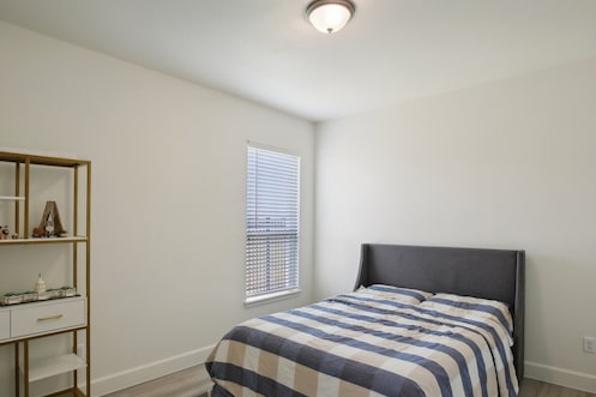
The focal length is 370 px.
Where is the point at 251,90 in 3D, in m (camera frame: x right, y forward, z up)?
(-0.45, 3.66, 1.03)

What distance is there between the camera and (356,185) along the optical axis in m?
4.40

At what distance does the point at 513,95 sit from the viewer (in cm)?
338

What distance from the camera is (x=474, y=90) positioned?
11.9 ft

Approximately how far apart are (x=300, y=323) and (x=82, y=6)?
2420mm

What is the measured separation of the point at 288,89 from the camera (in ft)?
11.9

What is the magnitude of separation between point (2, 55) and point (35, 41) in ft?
0.76

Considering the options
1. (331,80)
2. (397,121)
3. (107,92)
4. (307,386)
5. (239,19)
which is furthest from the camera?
(397,121)

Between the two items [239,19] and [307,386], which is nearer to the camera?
[307,386]

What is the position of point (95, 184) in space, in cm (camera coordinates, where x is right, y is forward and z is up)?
(-152, 277, 10)

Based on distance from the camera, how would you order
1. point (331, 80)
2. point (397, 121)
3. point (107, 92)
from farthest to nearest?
point (397, 121) → point (331, 80) → point (107, 92)

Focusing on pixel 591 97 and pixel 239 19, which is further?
pixel 591 97

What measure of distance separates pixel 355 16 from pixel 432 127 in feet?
6.10

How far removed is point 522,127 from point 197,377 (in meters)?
3.52

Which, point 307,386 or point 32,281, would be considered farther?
point 32,281

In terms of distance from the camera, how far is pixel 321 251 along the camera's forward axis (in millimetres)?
4675

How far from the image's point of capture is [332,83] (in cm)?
347

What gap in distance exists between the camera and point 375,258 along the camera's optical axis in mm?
4065

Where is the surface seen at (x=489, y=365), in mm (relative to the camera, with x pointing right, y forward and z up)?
(1203, 2325, -1049)

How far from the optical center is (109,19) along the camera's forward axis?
2.39 meters

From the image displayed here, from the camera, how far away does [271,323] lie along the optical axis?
257 centimetres

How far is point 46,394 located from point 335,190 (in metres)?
3.38

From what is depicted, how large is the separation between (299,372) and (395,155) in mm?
2708
